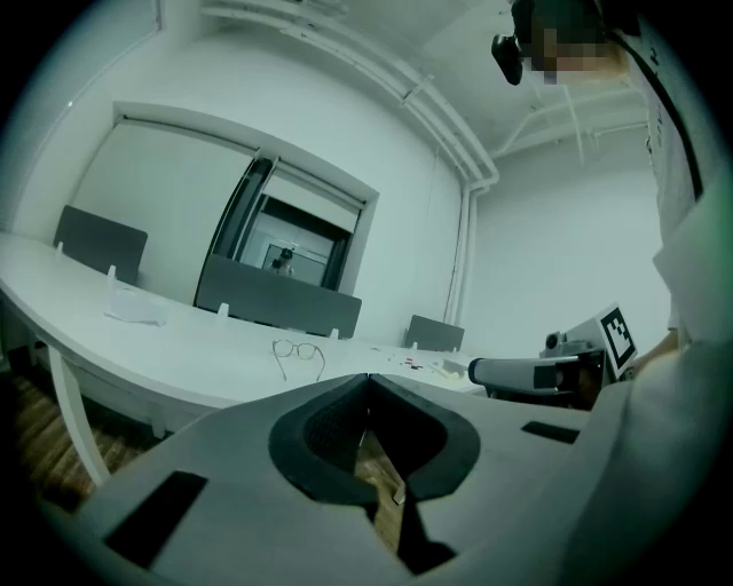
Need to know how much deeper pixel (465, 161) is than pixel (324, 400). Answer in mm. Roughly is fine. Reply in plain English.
Around 1508 mm deeper.
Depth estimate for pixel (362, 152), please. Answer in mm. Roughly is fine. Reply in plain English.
1115 mm from the camera.
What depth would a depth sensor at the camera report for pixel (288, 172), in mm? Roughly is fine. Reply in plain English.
Around 1021 mm.
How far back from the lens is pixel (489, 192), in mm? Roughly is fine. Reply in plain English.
I'd say 1830 mm.
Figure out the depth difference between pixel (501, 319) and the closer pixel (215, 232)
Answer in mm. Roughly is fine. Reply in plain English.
Roughly 657 mm.
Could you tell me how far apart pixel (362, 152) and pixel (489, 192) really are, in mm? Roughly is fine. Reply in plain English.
Best guess: 1808 mm.
